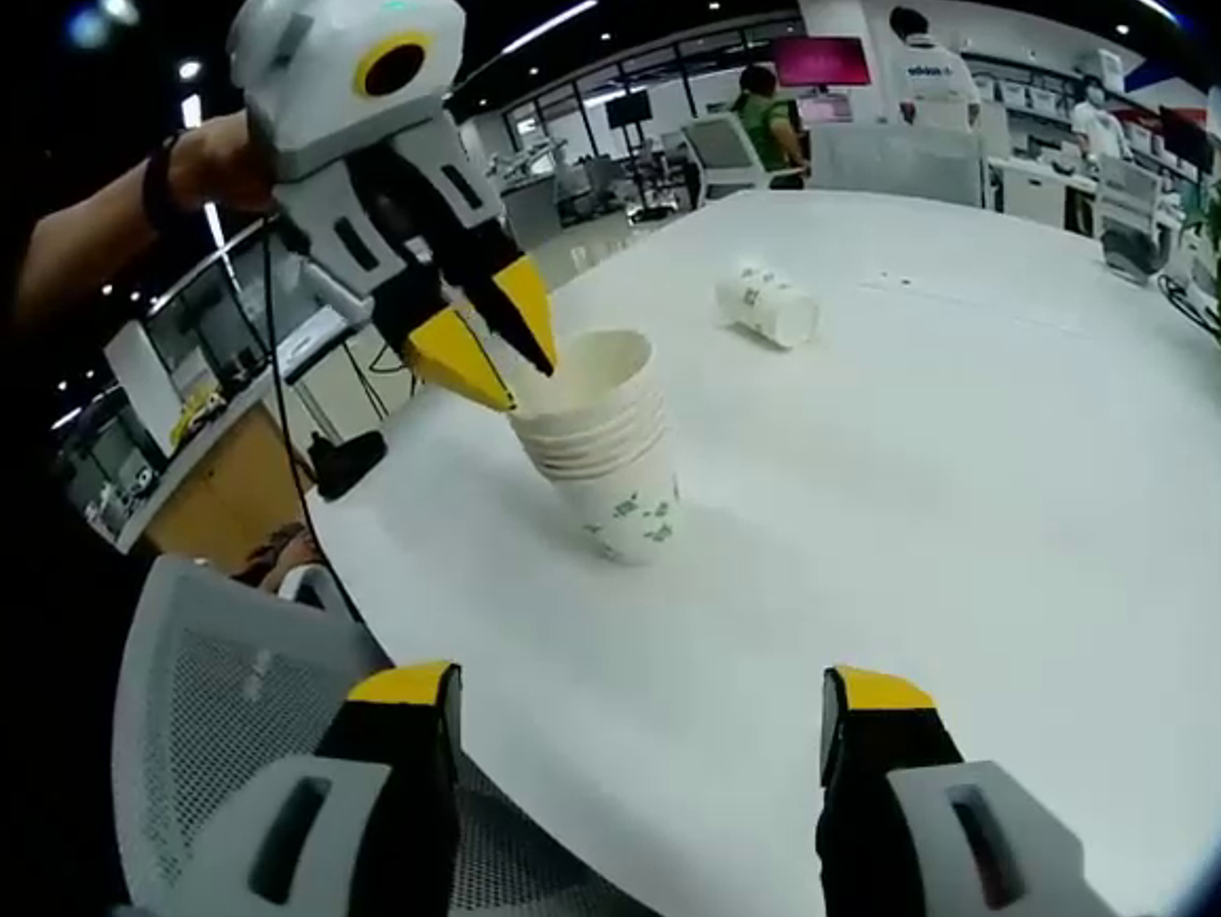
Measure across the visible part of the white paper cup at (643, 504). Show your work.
True size ≈ 5.3 cm
Opposite edges: (584, 529), (678, 490)
Apparent size = √((678 - 584)² + (529 - 490)²) = 102 px
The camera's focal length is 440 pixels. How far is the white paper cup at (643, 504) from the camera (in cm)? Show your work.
Depth = focal length × true size / apparent size = 440 × 5.3 / 102 = 22.9 cm
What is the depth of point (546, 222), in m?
4.276
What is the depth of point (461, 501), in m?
0.341
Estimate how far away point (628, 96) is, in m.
2.974
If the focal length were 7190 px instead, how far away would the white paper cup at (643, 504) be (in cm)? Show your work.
Depth = focal length × true size / apparent size = 7190 × 5.3 / 102 = 373.6 cm
